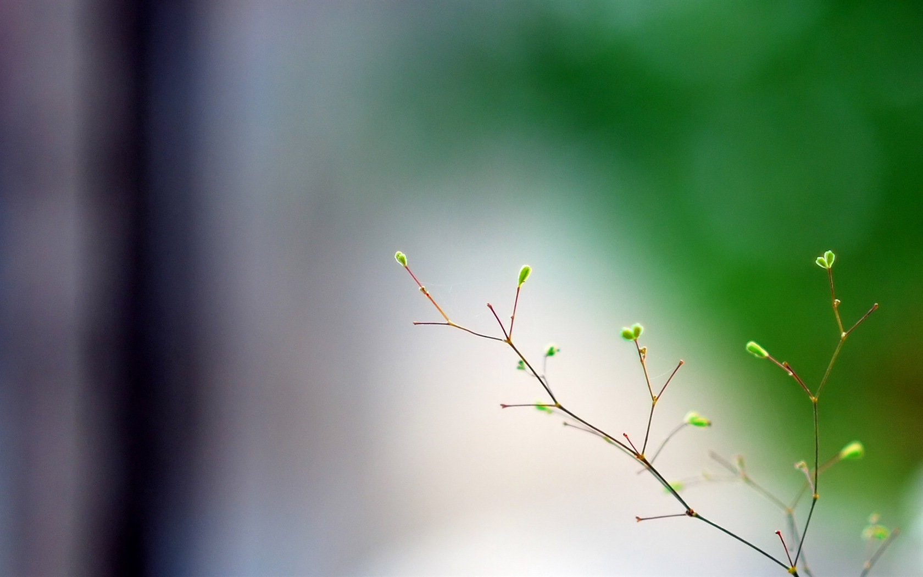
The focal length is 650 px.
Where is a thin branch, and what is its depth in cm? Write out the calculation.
Pixel: (815, 484)
Opposite edges: (796, 561), (815, 397)
Span in the image = sqrt((815 - 796)^2 + (561 - 397)^2) = 165 px
Physical span ≈ 2.7 cm
Distance from the camera = focal length * physical span / span in the image = 650 * 2.7 / 165 = 10.6 cm
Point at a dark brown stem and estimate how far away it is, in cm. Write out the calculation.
Pixel: (742, 541)
Opposite edges: (692, 512), (798, 573)
Span in the image = sqrt((798 - 692)^2 + (573 - 512)^2) = 122 px
Physical span ≈ 2.1 cm
Distance from the camera = focal length * physical span / span in the image = 650 * 2.1 / 122 = 11.2 cm
